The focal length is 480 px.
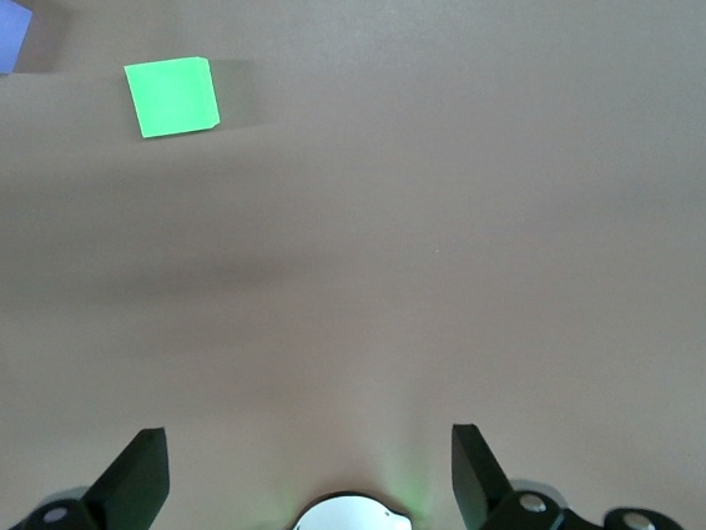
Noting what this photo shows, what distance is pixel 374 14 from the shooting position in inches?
18.01

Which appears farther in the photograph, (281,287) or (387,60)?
(281,287)

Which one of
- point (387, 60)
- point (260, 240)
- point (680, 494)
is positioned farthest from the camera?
point (680, 494)

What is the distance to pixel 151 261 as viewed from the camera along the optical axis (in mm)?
515

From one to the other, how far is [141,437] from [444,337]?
48.8cm

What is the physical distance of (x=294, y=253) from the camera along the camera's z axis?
0.533 meters

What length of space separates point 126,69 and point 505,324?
49.2 cm

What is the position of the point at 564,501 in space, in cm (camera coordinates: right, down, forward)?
(31.5, 35.4, 72.5)

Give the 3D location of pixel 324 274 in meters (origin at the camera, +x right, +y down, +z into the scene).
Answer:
(-0.032, 0.011, 0.547)

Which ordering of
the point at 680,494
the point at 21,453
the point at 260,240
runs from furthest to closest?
1. the point at 680,494
2. the point at 21,453
3. the point at 260,240

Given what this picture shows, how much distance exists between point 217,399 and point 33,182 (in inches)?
12.37

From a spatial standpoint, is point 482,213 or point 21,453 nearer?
point 482,213

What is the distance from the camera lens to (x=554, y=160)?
20.95 inches

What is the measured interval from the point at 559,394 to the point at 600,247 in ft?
0.684

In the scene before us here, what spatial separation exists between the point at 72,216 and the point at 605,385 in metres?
0.685

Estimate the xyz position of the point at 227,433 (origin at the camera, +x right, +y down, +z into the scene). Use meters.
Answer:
(-0.159, 0.213, 0.607)

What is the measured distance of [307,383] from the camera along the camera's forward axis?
59.5 cm

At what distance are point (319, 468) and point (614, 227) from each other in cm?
47.8

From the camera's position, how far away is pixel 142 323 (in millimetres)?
539

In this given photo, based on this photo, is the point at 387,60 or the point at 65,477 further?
the point at 65,477

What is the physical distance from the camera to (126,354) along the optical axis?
1.807ft

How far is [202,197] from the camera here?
1.633 feet

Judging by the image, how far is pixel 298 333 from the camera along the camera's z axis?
1.868 ft
